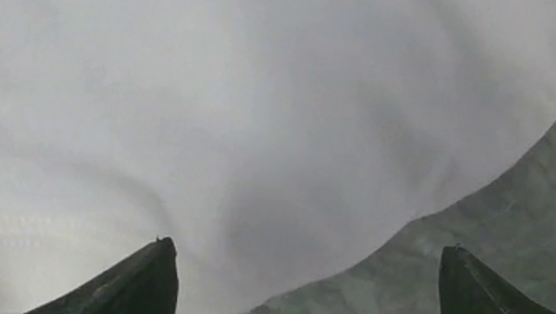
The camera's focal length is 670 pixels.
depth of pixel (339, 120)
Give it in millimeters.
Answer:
~193 mm
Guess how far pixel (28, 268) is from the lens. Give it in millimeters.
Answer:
~199 mm
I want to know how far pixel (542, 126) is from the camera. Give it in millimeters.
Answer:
~202 mm
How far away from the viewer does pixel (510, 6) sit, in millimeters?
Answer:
~186 mm
